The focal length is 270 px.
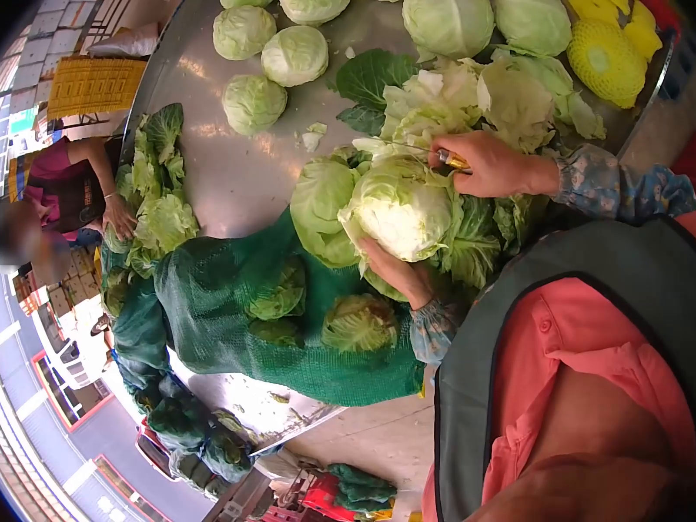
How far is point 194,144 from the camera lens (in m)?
0.65

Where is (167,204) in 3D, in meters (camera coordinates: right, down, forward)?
(-0.575, -0.182, 0.700)

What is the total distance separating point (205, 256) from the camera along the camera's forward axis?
1.456ft

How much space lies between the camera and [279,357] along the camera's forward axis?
432 mm

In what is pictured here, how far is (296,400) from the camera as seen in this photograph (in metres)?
0.84

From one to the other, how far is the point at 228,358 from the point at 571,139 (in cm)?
76.9

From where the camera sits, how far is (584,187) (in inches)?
7.67

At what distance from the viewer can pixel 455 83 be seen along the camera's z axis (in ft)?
1.00

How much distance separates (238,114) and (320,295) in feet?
1.45

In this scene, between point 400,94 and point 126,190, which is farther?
point 126,190

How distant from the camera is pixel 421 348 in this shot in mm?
393

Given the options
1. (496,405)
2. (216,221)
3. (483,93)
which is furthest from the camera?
(216,221)

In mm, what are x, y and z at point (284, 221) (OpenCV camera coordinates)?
(-118, -74, 487)

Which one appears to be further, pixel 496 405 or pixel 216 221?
pixel 216 221

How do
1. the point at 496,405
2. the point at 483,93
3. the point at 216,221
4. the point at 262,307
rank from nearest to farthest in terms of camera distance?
the point at 496,405 < the point at 483,93 < the point at 262,307 < the point at 216,221

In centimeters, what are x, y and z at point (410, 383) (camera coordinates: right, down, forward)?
(11.8, 23.4, 46.4)

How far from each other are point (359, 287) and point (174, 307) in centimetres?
41.7

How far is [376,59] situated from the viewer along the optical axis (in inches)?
13.87

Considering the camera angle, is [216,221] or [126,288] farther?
[126,288]

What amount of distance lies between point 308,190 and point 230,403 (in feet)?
3.74

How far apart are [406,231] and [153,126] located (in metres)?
0.90

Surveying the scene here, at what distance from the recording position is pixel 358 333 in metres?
0.46

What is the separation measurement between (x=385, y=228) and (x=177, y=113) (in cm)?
76.6
